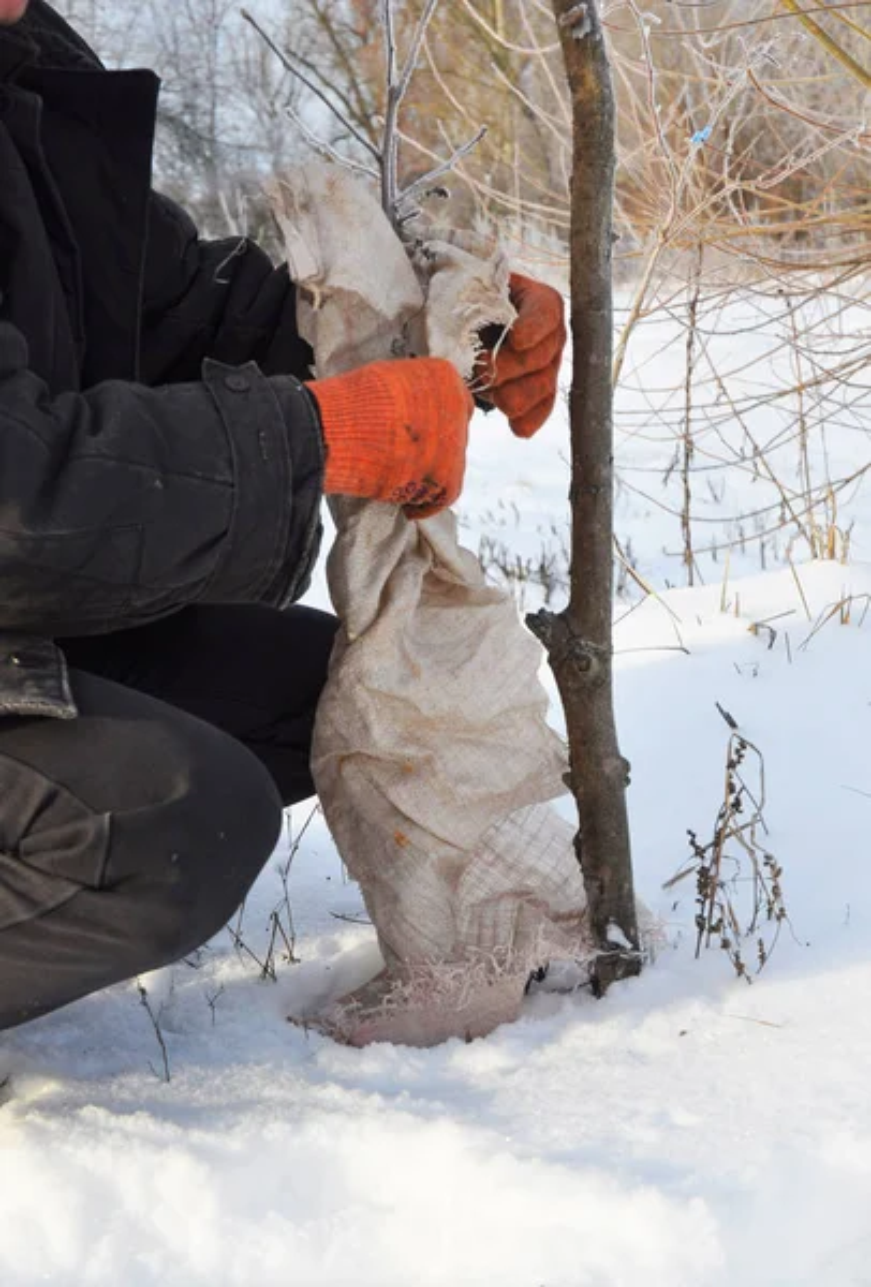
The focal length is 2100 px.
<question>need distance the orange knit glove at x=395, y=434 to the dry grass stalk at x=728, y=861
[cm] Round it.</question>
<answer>63 cm</answer>
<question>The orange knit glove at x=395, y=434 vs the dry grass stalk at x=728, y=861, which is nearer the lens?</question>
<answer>the orange knit glove</answer>
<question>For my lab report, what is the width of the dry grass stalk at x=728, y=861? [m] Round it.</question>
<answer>0.09 m</answer>
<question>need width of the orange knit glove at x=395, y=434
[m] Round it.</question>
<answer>0.12 m</answer>
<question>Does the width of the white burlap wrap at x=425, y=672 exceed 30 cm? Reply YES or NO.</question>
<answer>NO</answer>
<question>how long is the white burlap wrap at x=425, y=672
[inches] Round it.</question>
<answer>27 in</answer>
